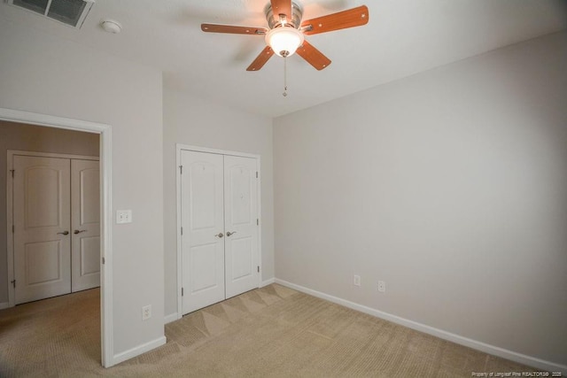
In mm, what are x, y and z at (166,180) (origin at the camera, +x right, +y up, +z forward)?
(-1378, 105, 2898)

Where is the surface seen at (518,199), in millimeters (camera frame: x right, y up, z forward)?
(2006, -91, 2090)

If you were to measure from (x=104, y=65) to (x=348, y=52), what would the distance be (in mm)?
2139

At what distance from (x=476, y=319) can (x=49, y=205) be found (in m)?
5.43

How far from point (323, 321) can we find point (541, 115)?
280 centimetres

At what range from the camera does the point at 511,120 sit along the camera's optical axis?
2.12 m

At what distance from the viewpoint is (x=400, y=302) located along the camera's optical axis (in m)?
2.73

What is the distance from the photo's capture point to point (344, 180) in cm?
321

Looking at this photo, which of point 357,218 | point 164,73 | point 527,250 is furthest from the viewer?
point 357,218

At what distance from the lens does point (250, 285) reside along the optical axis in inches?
147

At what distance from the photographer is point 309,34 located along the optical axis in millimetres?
1534

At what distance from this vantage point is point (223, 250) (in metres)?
3.45

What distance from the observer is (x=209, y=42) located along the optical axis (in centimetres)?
202

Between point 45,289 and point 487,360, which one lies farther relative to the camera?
point 45,289

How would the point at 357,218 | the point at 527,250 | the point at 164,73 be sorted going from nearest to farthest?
the point at 527,250 < the point at 164,73 < the point at 357,218

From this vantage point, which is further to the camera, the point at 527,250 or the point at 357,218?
the point at 357,218

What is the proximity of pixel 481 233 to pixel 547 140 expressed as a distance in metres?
0.90

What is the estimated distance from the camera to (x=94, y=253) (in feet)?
12.9

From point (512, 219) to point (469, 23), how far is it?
1640 millimetres

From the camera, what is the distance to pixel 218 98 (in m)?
3.22

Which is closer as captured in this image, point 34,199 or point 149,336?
point 149,336

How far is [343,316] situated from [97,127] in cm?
317

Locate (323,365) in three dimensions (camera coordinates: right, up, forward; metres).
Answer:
(0.35, -1.51, 2.10)
